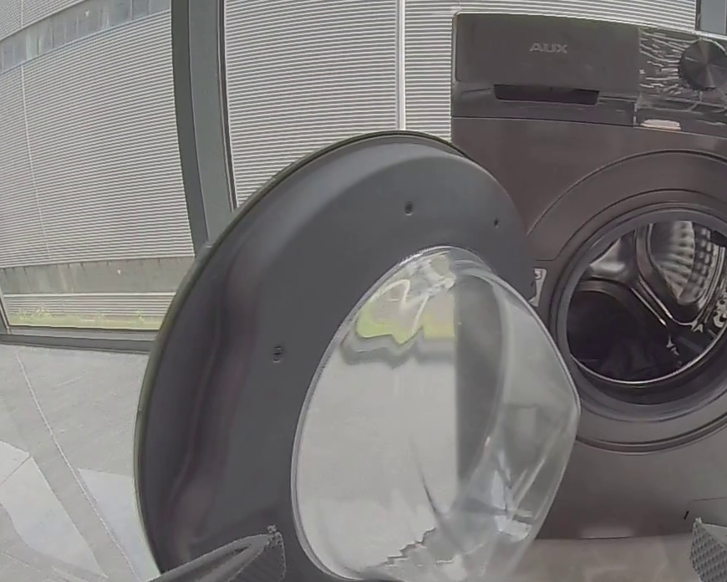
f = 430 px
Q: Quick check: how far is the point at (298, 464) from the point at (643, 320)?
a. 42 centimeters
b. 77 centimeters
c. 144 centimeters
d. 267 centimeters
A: b
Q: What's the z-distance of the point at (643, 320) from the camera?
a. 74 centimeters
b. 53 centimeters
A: a
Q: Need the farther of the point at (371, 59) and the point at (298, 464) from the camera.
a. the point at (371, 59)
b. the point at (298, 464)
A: a
